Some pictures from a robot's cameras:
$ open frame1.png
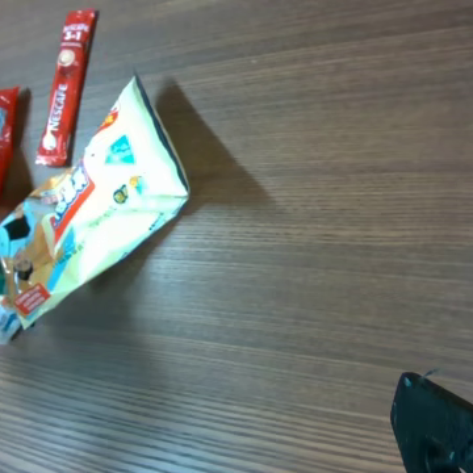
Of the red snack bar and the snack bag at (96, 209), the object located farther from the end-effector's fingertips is the red snack bar.
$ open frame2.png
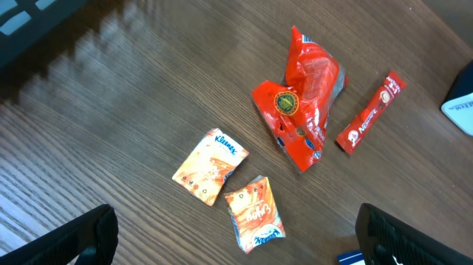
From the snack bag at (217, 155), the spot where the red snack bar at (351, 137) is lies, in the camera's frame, 0.175 metres to the right, 0.018 metres up and 0.067 metres forward.
